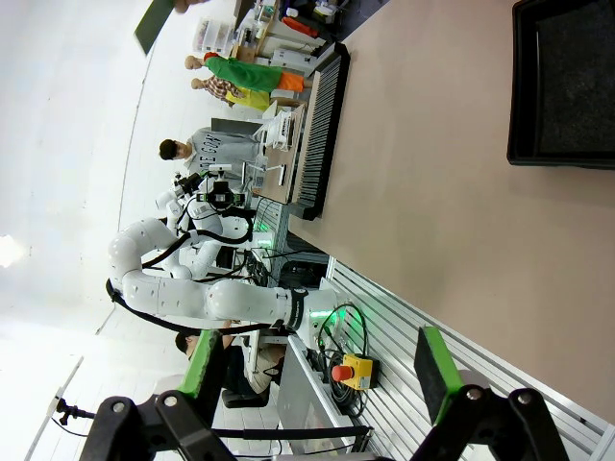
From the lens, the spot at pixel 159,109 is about 466.2 cm away.
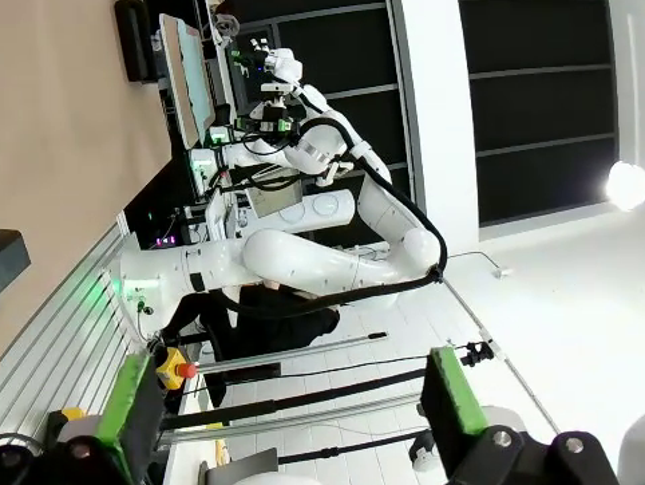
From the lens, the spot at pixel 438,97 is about 492.2 cm away.
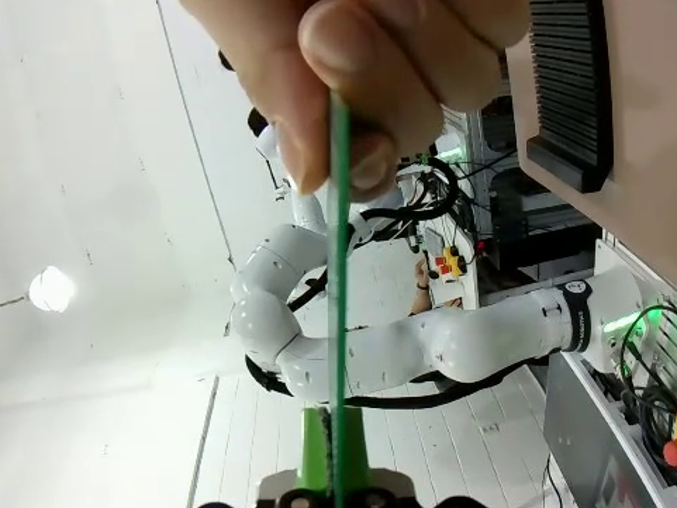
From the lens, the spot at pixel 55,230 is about 508.3 cm away.
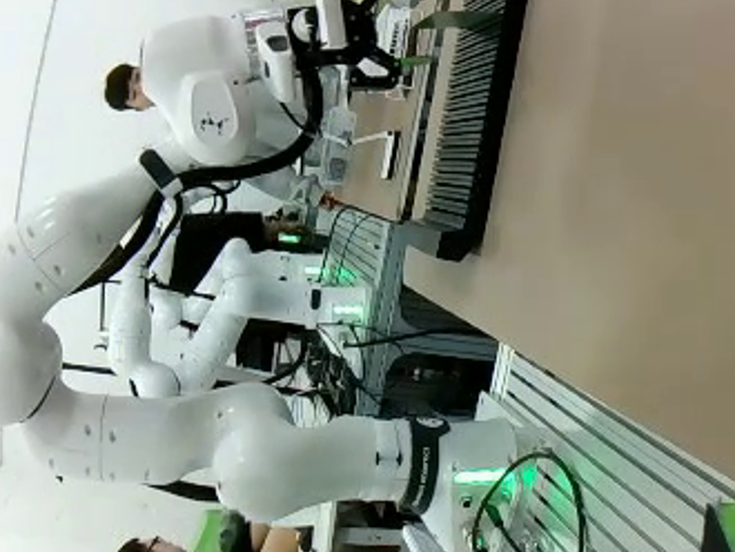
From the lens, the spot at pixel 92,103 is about 505.5 cm away.
